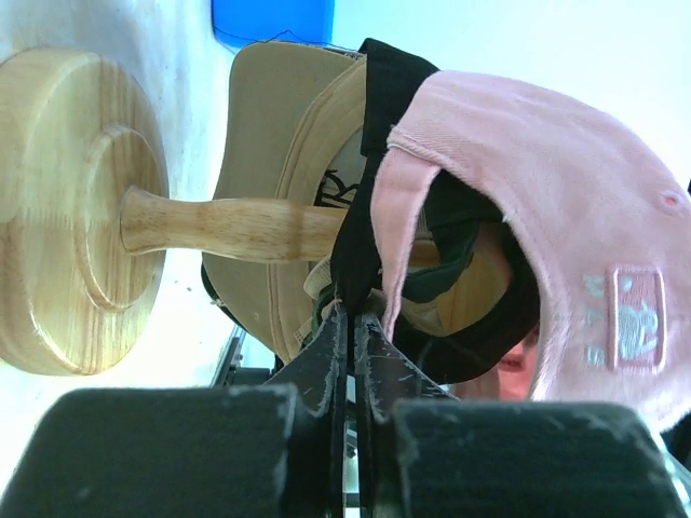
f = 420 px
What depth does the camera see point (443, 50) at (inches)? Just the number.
31.6
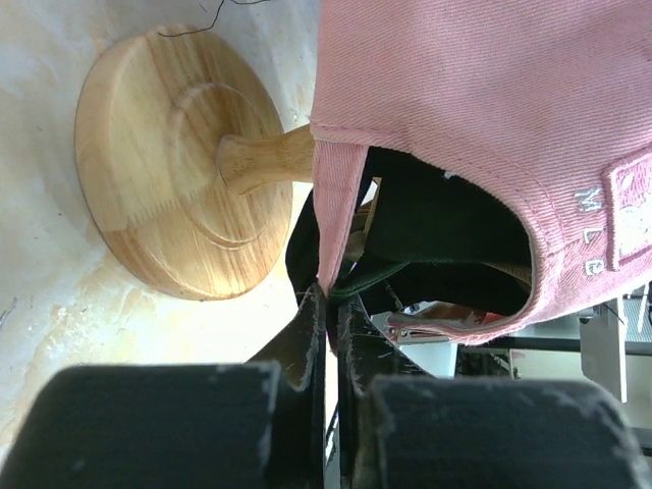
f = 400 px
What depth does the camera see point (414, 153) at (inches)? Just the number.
4.3
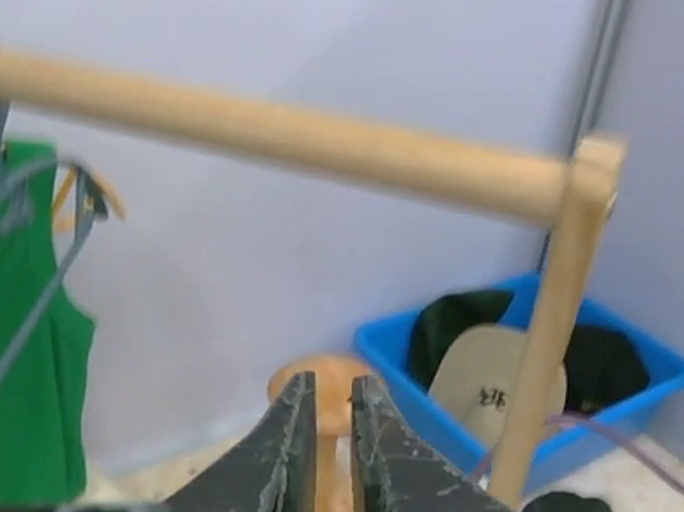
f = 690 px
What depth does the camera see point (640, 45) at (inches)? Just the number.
37.8
